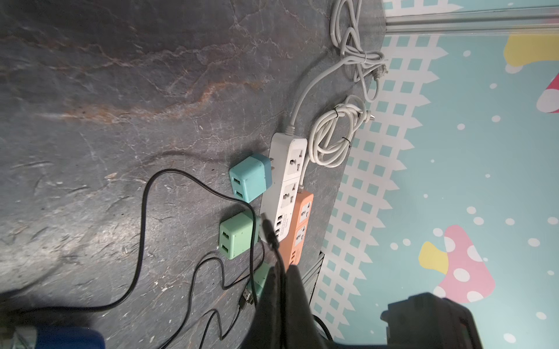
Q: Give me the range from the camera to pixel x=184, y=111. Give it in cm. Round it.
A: 16 centimetres
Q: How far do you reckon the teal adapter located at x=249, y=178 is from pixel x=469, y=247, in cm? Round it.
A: 62 centimetres
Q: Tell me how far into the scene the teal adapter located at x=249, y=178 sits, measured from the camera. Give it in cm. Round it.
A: 21 centimetres
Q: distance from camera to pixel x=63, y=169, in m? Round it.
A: 0.11 metres
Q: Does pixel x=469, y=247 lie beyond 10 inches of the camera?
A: yes
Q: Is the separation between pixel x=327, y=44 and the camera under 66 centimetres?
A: yes
